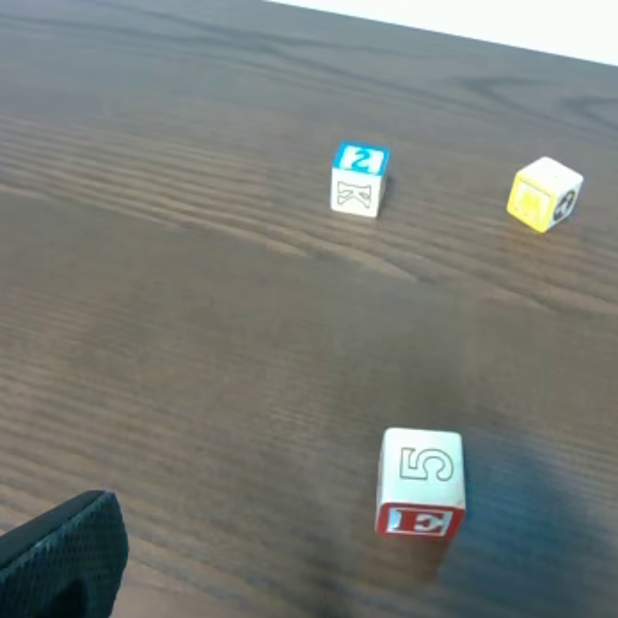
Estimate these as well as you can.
Input: First claim: the block at pixel column 547, row 183 is not nearer the camera than the cube at pixel column 421, row 494. Second claim: the cube at pixel column 421, row 494 is not nearer the camera than the block at pixel column 547, row 183. Which is mistaken, the second claim or the first claim?
Output: the second claim
Input: If this photo were flipped horizontally, left to right, would the cube at pixel column 421, row 494 be on the right or left side of the block at pixel column 547, row 183?
Output: right
Input: If a flash went off at the camera, which object would its light reach last, the block at pixel column 547, row 183 or the cube at pixel column 421, row 494?
Output: the block
Input: Suppose the block at pixel column 547, row 183 stays put and the cube at pixel column 421, row 494 gets nudged toward it. Seen from the camera, does the cube at pixel column 421, row 494 slide left or right?
Output: right
